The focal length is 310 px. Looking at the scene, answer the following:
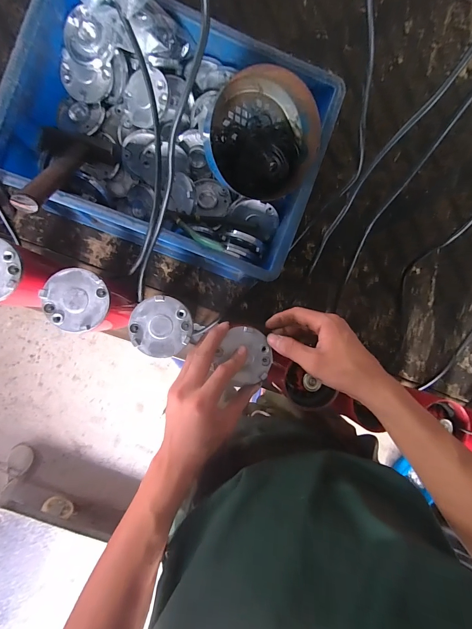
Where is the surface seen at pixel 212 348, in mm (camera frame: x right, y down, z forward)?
(-28, 39, 357)

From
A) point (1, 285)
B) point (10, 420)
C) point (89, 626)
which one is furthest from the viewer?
point (10, 420)

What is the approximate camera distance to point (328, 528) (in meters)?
0.273

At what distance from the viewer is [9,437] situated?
1.296 meters

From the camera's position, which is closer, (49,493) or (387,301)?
(387,301)

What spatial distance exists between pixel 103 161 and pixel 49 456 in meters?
1.349

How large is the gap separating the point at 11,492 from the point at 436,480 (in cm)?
163.5

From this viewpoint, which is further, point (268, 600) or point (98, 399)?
point (98, 399)

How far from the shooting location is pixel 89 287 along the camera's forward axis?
14.28 inches

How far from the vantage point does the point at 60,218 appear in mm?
515

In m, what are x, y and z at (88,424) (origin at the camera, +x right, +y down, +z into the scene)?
(-0.646, 0.479, 1.333)

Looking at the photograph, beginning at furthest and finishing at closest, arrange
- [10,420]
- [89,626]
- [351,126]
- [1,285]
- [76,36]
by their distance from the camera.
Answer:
[10,420] > [351,126] > [76,36] > [1,285] > [89,626]

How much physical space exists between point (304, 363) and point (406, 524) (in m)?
0.173

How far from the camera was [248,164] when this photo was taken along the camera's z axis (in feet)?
1.378

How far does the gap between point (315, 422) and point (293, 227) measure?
0.312m

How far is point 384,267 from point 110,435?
1.260 meters

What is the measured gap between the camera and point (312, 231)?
0.570 m

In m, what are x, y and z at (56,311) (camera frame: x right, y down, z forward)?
(-0.211, -0.003, 0.358)

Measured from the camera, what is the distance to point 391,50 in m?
0.584

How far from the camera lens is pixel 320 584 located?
0.762 ft

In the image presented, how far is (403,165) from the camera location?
58.3 cm

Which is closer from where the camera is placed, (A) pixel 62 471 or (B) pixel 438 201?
(B) pixel 438 201

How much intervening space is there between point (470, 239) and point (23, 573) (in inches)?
69.35
